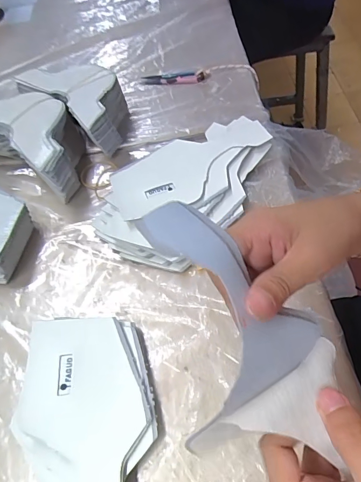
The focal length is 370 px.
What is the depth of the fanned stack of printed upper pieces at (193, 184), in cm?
45.0
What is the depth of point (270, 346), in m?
0.197
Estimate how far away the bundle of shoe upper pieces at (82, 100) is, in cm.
52.8
